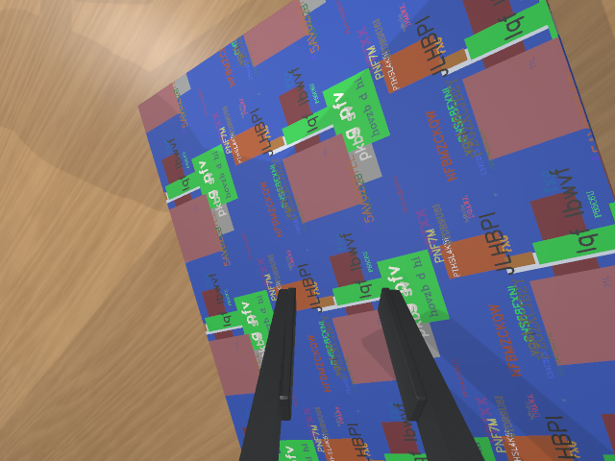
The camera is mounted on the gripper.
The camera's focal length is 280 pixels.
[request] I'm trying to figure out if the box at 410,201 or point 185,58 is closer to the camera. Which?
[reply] The box at 410,201
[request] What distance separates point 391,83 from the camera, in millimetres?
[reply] About 96 millimetres
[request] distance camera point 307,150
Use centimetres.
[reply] About 10.9 centimetres
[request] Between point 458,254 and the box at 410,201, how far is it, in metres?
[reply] About 0.024 metres
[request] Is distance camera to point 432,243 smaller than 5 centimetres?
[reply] No
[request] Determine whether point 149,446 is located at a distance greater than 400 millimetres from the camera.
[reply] No
